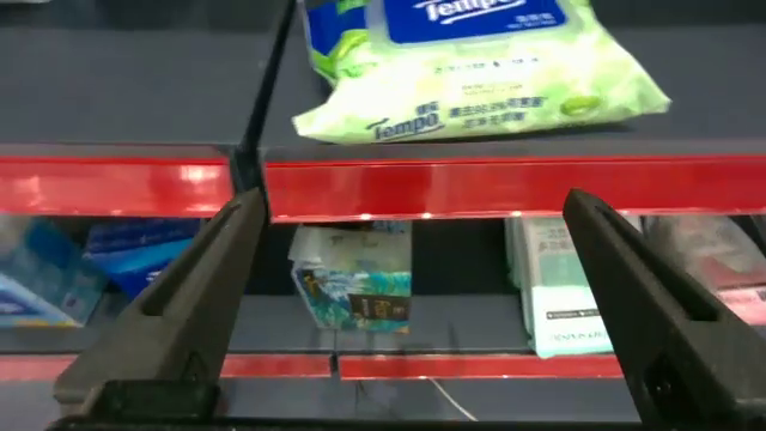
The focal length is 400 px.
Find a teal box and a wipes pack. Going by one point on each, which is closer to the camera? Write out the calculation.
Teal box: pixel (352, 263), depth ≈ 43.7 cm
Wipes pack: pixel (443, 67), depth ≈ 20.3 cm
Depths: 20.3 < 43.7
Answer: wipes pack
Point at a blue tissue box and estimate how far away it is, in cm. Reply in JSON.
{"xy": [134, 246], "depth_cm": 52.2}
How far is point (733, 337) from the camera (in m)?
0.072
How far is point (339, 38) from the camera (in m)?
0.229
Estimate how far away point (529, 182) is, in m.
0.229
